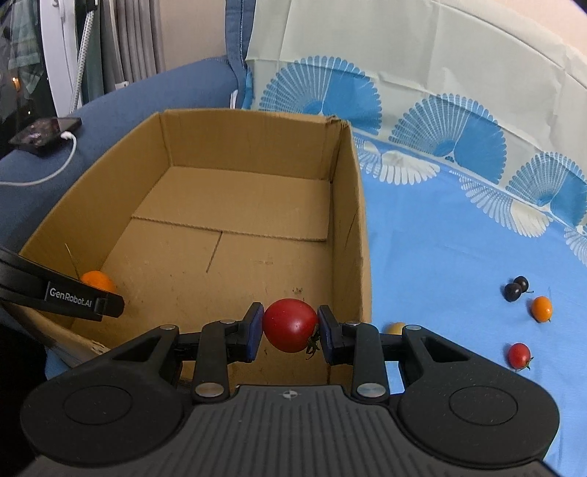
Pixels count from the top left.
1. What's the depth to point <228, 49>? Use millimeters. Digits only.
521
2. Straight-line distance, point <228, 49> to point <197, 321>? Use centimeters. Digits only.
60.7
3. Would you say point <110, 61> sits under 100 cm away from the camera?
yes
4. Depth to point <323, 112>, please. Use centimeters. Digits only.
55.1
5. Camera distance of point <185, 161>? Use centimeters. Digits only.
41.6
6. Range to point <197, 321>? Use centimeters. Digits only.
25.2
